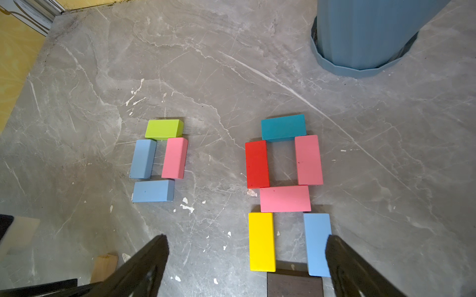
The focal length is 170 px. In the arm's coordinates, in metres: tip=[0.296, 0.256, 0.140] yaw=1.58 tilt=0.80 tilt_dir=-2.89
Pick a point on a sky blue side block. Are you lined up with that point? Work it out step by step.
Sky blue side block: at (316, 221)
Going straight down, the gripper lands at: (266, 224)
Offset right in the image ≈ 0.056 m
Offset up in the image ≈ 0.004 m
Image right, in the arm's axes = (cos(yaw), sin(yaw)) = (cos(1.58), sin(1.58)) = (-0.009, 1.000)
Image up, in the arm's axes = (-sin(yaw), cos(yaw)) = (-1.000, -0.009)
Move = offset right * image right + offset up * image up = 0.056 * (-0.009, 1.000) + 0.004 * (-1.000, -0.009) = (-0.005, 0.056) m
Goal = tip + move = (0.296, 0.256) + (-0.005, 0.056) = (0.291, 0.312) m
Length of the move = sqrt((-0.005)^2 + 0.056^2) = 0.056 m
Lined up (within 0.02 m)? 0.056 >= 0.02, so no
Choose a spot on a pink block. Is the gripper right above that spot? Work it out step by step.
Pink block: at (281, 199)
Going straight down, the gripper lands at: (266, 224)
Offset right in the image ≈ 0.019 m
Offset up in the image ≈ 0.027 m
Image right, in the arm's axes = (cos(yaw), sin(yaw)) = (cos(1.58), sin(1.58)) = (-0.009, 1.000)
Image up, in the arm's axes = (-sin(yaw), cos(yaw)) = (-1.000, -0.009)
Move = offset right * image right + offset up * image up = 0.019 * (-0.009, 1.000) + 0.027 * (-1.000, -0.009) = (-0.027, 0.019) m
Goal = tip + move = (0.296, 0.256) + (-0.027, 0.019) = (0.269, 0.275) m
Length of the move = sqrt((-0.027)^2 + 0.019^2) = 0.033 m
Lined up (within 0.02 m)? 0.033 >= 0.02, so no
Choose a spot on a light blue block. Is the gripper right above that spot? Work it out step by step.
Light blue block: at (280, 129)
Going straight down, the gripper lands at: (266, 224)
Offset right in the image ≈ 0.022 m
Offset up in the image ≈ 0.114 m
Image right, in the arm's axes = (cos(yaw), sin(yaw)) = (cos(1.58), sin(1.58)) = (-0.009, 1.000)
Image up, in the arm's axes = (-sin(yaw), cos(yaw)) = (-1.000, -0.009)
Move = offset right * image right + offset up * image up = 0.022 * (-0.009, 1.000) + 0.114 * (-1.000, -0.009) = (-0.114, 0.021) m
Goal = tip + move = (0.296, 0.256) + (-0.114, 0.021) = (0.182, 0.277) m
Length of the move = sqrt((-0.114)^2 + 0.021^2) = 0.116 m
Lined up (within 0.02 m)? 0.116 >= 0.02, so no
